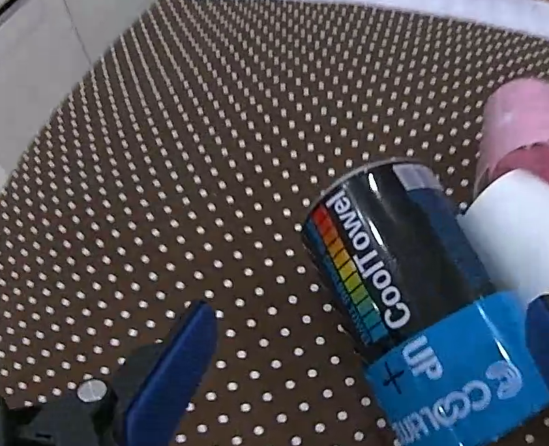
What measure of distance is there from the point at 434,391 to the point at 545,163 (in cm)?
11.6

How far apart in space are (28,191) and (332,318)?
23.8 centimetres

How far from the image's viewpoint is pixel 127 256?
9.33 inches

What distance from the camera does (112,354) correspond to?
0.679 feet

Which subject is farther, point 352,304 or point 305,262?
point 305,262

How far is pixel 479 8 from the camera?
1.080ft

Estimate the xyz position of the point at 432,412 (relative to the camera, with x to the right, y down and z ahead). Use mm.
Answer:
(47, 62, 118)

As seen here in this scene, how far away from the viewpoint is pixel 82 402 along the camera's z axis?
0.076 meters

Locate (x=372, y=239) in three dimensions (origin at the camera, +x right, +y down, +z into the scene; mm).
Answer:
(35, 6, 147)

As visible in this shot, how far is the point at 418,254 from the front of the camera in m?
0.139

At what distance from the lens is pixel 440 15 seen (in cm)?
32.7

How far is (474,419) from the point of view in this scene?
0.109m

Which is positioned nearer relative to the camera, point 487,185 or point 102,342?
point 487,185

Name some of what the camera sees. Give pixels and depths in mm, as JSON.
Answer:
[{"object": "dotted tablecloth", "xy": [202, 156], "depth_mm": 269}]

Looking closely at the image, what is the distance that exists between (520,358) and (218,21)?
0.369 m

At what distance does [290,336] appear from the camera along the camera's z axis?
7.83 inches

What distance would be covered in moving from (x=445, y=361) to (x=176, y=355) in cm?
8.2

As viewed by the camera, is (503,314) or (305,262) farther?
(305,262)
